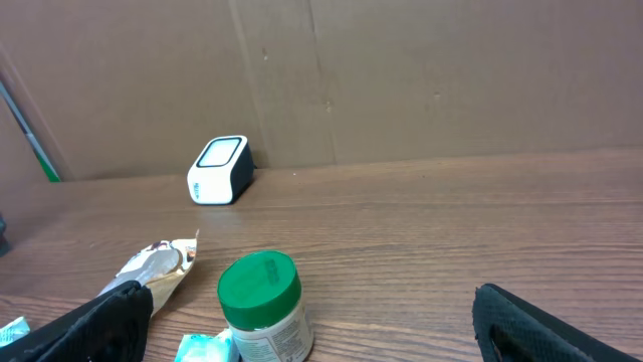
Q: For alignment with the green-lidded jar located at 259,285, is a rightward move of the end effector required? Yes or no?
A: No
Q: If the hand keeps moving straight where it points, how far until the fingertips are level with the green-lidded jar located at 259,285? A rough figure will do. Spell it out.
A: One hundred twenty-six millimetres
